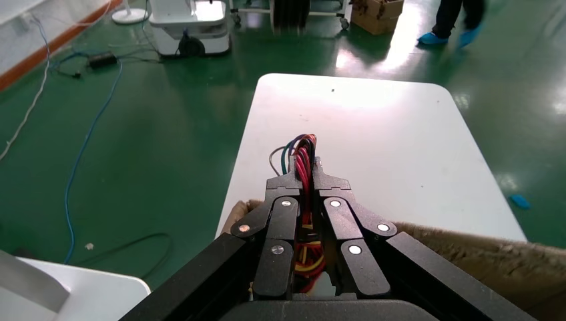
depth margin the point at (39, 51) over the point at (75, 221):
98 centimeters
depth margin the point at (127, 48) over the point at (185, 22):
35 centimeters
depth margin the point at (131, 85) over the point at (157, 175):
58 centimeters
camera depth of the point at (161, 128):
188 centimeters
